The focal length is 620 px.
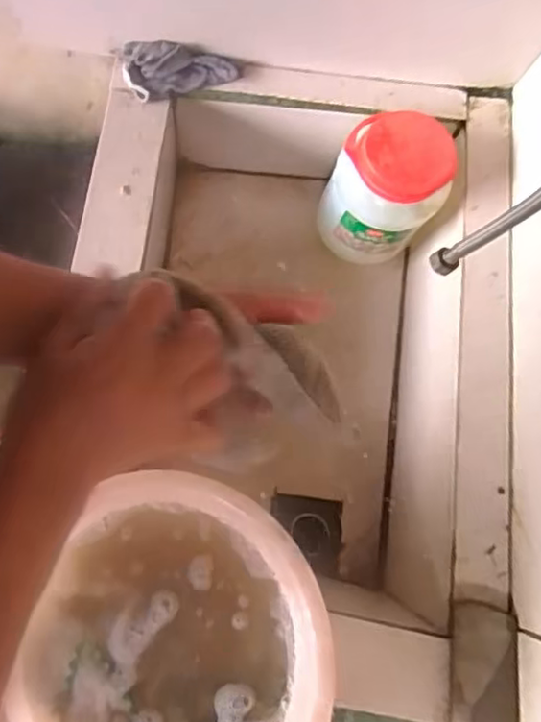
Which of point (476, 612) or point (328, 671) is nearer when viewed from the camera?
point (328, 671)

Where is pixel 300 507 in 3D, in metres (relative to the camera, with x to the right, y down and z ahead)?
(0.036, 0.234, 1.097)

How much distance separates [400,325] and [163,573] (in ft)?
2.077

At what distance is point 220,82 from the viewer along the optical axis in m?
0.966

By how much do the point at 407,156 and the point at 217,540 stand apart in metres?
0.590

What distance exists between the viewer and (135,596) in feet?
2.423

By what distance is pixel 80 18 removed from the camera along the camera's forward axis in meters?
0.908

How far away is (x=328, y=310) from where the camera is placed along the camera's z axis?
119.1cm

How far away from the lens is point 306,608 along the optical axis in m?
0.753

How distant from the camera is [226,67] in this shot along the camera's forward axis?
965 millimetres

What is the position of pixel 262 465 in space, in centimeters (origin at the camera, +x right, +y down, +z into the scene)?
(-2.7, 16.4, 107.1)

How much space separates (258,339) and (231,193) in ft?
2.753

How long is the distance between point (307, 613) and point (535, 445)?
37.5 centimetres

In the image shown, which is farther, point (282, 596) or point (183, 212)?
point (183, 212)

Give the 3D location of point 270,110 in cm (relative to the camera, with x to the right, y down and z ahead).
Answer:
(-0.9, -42.5, 101.5)

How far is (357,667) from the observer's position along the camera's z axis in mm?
831

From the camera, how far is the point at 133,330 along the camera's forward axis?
1.078 ft

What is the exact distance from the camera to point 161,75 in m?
0.942

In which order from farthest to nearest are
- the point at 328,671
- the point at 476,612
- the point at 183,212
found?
the point at 183,212 → the point at 476,612 → the point at 328,671

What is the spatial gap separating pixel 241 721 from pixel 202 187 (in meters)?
0.838

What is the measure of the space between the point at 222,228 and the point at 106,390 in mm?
868

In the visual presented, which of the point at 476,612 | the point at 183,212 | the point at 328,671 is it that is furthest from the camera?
the point at 183,212

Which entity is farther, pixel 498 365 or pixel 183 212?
pixel 183 212
